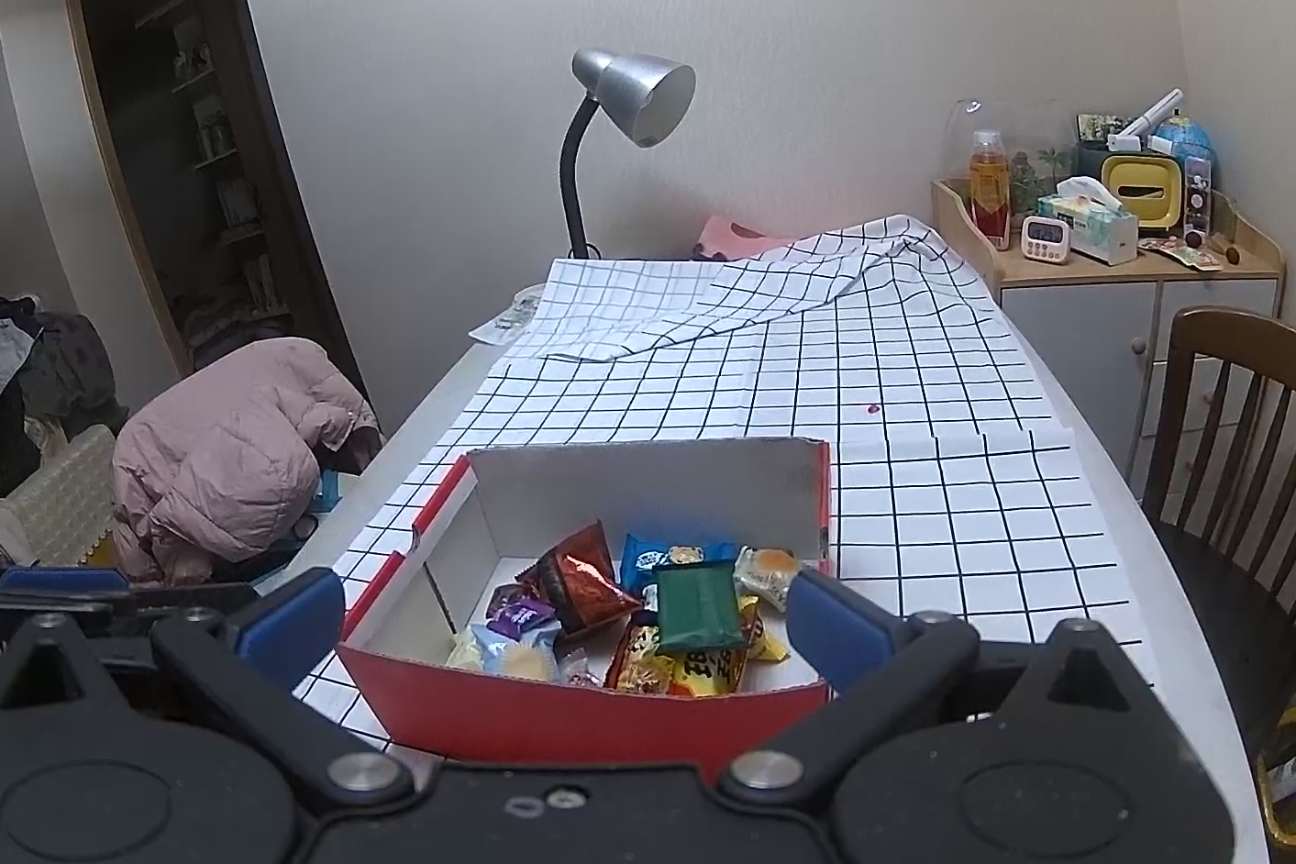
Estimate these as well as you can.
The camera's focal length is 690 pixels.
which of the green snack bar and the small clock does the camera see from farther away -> the small clock
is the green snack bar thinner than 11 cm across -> yes
